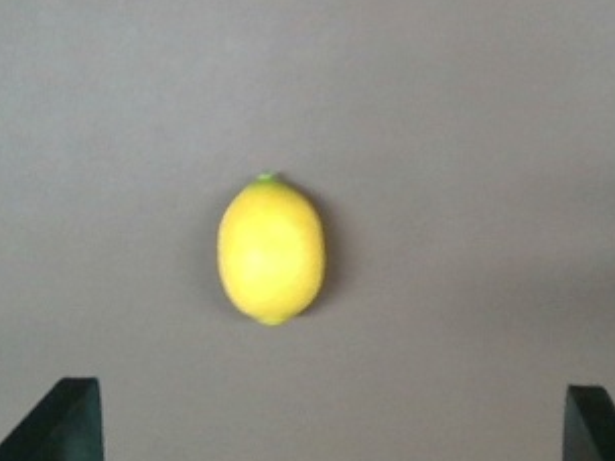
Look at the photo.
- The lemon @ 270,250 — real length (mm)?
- 93mm
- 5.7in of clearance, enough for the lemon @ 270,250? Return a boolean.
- true
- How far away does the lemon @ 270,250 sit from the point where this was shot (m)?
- 0.468m
